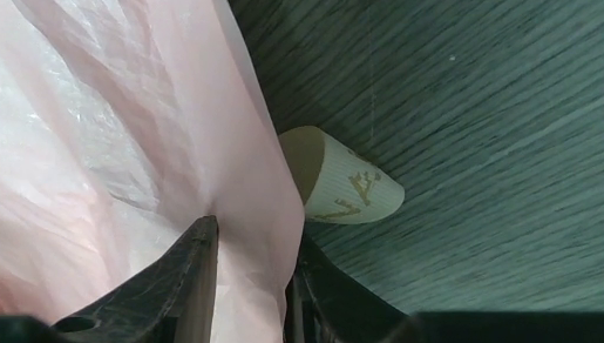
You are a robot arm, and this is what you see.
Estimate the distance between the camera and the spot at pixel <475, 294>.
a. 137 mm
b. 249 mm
a
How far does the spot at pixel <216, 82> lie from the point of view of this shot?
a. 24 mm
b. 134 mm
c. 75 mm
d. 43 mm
b
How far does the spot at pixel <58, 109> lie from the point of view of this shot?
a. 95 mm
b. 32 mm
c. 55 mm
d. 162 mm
d
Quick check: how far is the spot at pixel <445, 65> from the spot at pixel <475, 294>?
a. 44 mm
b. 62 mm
b
